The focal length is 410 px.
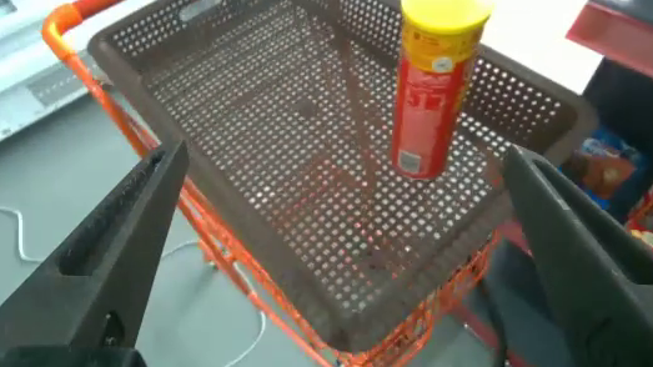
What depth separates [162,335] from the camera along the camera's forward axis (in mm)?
1185

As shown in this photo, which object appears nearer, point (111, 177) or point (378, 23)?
point (378, 23)

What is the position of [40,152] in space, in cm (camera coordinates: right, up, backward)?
(-115.0, 12.4, -163.4)

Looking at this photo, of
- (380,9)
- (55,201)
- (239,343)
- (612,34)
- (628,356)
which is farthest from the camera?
(55,201)

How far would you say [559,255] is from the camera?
0.337ft

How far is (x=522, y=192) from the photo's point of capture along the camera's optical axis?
0.406ft

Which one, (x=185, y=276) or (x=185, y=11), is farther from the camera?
(x=185, y=276)

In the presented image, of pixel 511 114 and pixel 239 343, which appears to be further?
pixel 239 343

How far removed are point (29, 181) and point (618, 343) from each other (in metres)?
1.92

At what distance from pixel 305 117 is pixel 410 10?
0.849ft

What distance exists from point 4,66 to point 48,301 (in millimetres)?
1748

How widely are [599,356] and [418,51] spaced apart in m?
0.31

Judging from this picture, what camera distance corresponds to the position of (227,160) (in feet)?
1.79

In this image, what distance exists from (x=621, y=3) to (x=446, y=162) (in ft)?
0.79

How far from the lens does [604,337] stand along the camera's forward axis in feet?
0.29

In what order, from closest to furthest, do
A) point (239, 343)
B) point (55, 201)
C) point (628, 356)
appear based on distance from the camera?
point (628, 356) → point (239, 343) → point (55, 201)

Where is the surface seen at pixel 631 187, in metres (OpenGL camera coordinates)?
(0.511, -0.007, -0.718)

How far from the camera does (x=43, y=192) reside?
1538 mm

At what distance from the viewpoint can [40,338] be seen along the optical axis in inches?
2.66

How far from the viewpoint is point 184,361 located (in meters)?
1.16

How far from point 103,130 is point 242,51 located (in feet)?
4.19

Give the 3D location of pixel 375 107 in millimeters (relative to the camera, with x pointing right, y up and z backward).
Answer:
(66, 104, -575)

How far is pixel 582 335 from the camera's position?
0.10 m
